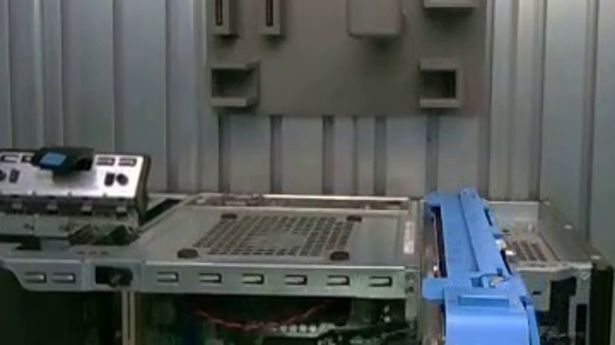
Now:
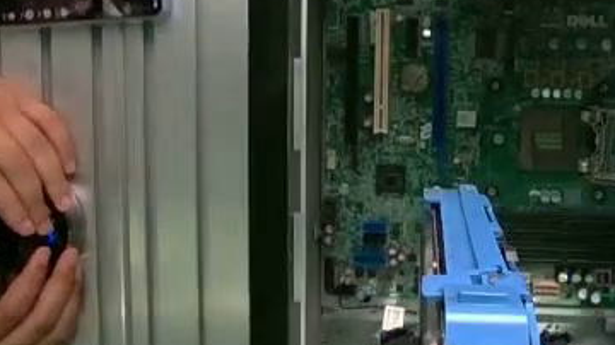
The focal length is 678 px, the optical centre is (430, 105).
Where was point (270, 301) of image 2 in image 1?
out of view
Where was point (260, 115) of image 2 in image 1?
out of view
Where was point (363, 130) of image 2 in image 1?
out of view
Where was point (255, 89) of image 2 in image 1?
out of view
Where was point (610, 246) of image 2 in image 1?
out of view
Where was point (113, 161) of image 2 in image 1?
out of view
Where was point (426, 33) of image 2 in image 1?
hidden
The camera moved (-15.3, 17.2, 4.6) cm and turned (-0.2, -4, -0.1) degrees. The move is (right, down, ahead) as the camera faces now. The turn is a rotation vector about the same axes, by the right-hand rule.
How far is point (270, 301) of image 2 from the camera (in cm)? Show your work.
Match in image 1: out of view, so can't triangulate
Estimated depth ≈ 32.9 cm
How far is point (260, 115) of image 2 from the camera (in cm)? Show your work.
Match in image 1: out of view, so can't triangulate
Estimated depth ≈ 32.2 cm
